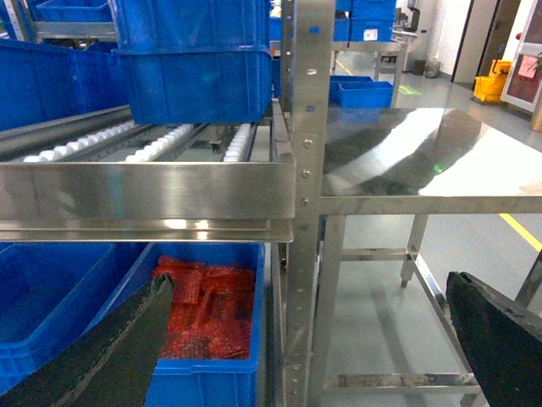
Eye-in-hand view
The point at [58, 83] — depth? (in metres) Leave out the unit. 0.766
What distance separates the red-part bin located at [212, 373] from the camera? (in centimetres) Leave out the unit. 60.6
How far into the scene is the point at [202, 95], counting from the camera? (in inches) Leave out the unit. 31.6
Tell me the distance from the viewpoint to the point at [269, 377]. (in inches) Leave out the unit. 29.9
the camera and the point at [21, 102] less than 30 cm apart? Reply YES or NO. NO
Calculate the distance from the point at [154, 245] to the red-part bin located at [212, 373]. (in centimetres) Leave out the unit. 51.3
